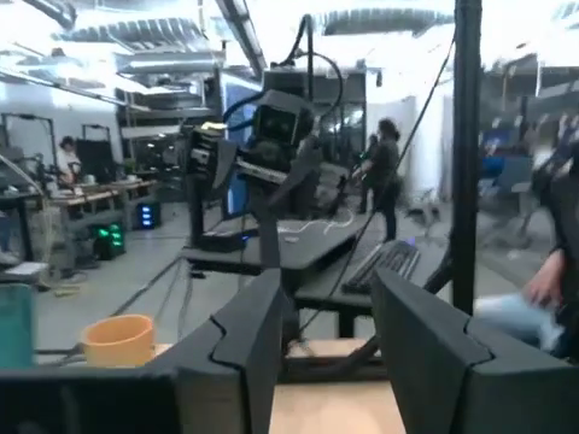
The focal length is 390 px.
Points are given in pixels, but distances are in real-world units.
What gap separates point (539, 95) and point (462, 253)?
4256 mm

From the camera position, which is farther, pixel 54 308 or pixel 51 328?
pixel 54 308

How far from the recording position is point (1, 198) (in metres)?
3.853

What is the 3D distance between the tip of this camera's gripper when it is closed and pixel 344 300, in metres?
0.975

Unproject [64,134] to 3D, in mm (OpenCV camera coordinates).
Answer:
(-2752, -1011, 4773)

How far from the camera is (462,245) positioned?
26.70 inches

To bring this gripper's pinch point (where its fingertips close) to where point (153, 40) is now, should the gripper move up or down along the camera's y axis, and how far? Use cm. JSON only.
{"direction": "up", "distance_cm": 196.9}

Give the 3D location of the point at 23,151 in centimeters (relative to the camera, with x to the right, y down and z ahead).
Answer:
(-285.2, -70.5, 417.6)

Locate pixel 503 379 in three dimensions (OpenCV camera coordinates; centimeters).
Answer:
(2.9, 2.2, 5.1)

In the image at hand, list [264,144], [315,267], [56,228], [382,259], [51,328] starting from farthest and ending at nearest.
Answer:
[56,228] > [51,328] > [382,259] > [315,267] > [264,144]

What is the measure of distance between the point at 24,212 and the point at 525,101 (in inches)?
210.49

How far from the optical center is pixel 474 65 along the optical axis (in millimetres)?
587

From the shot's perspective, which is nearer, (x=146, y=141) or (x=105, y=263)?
(x=105, y=263)

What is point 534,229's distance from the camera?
4021 mm

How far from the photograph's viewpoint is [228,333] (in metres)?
0.069

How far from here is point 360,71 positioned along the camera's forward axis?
16.074 feet

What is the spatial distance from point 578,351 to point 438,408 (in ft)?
3.067

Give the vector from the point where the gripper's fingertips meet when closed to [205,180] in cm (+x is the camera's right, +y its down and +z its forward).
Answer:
(-10.7, -6.2, 34.1)

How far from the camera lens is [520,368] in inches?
2.21

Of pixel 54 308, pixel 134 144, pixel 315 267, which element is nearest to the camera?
pixel 315 267

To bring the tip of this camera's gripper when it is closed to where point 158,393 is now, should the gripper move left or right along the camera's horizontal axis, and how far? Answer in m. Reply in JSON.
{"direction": "left", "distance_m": 0.023}

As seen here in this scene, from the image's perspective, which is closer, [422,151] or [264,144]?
[264,144]

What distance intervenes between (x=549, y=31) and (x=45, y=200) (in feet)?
17.991

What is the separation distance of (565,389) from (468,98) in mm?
644

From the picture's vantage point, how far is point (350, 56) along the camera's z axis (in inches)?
191.48

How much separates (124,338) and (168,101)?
17.595 feet

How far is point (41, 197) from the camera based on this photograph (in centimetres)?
413.7
